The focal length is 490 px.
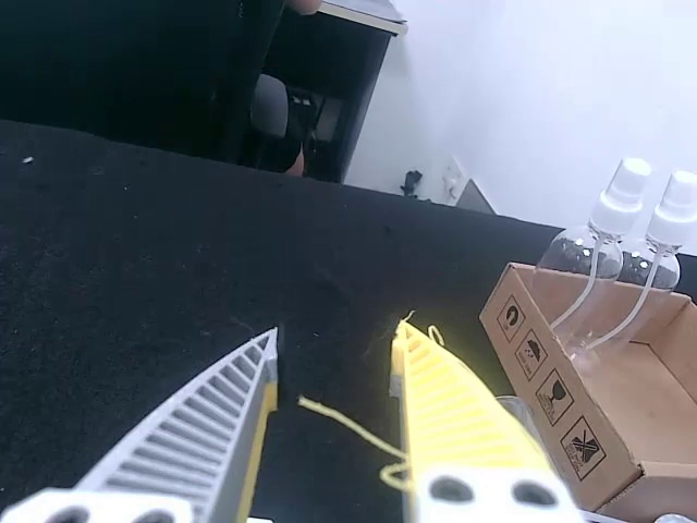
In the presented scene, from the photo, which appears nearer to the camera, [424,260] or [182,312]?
[182,312]

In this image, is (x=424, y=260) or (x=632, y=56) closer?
(x=424, y=260)

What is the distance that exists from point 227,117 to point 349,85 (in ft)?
3.407

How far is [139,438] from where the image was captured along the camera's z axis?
8.8 cm

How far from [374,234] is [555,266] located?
0.174 meters

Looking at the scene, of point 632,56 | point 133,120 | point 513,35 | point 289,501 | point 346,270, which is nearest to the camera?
point 289,501

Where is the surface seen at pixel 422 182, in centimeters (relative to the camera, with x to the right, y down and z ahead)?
(32.5, -29.0, 190.2)

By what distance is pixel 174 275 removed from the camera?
0.365m

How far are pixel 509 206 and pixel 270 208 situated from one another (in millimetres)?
1059

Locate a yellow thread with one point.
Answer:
[343,420]

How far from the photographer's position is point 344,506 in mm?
256

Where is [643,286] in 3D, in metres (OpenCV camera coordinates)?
(0.215, 0.020, 0.349)

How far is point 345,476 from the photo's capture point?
0.883ft

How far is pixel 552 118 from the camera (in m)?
1.256

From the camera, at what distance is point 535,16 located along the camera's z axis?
135.4 centimetres

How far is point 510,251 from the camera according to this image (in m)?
0.522

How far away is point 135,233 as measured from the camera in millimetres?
393

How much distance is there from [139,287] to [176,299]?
28mm
